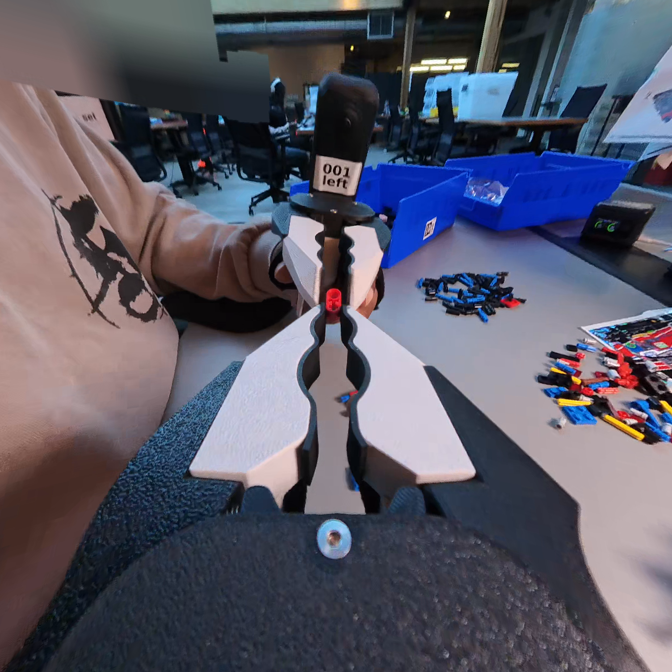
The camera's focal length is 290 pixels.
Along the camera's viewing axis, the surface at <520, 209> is 55.2cm out.
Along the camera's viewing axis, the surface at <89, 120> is 54.0cm out.
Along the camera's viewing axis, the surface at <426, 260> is 48.0cm out.
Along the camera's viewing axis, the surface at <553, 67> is 471.6cm out.
